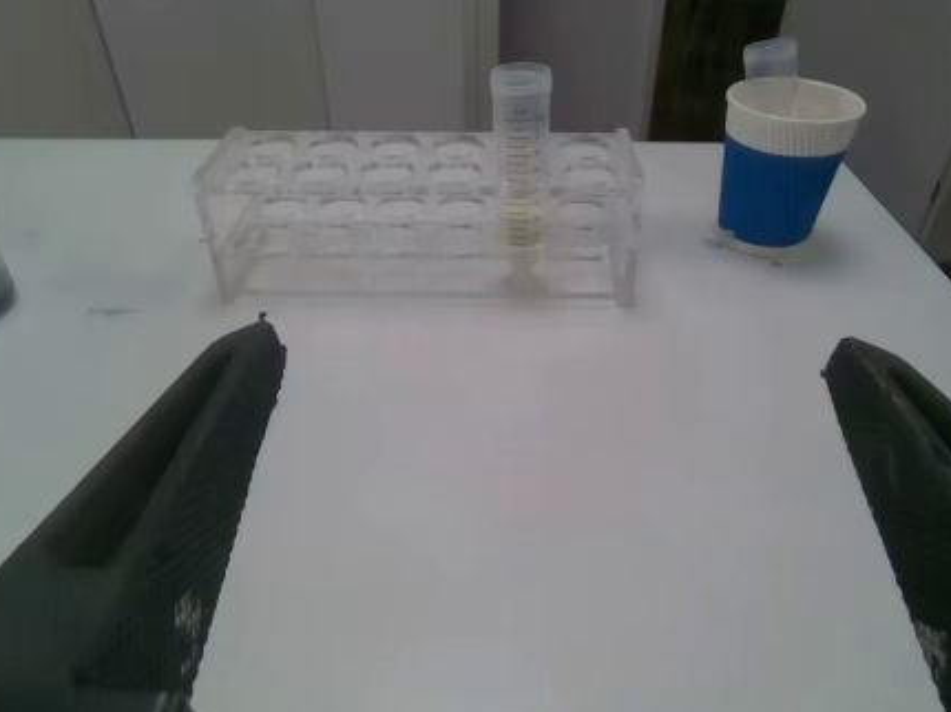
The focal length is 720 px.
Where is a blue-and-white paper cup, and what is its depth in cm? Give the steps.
Position in the image: (781, 197)
Opposite edges: (784, 252), (799, 78)
Size in pixels = sqrt((799 - 784)^2 + (252 - 78)^2) = 175 px
Actual size ≈ 10.5 cm
Depth = focal length * actual size / size in pixels = 720 * 10.5 / 175 = 43.2 cm
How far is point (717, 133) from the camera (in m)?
2.45
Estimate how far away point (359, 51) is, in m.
1.21
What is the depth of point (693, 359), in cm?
37.3
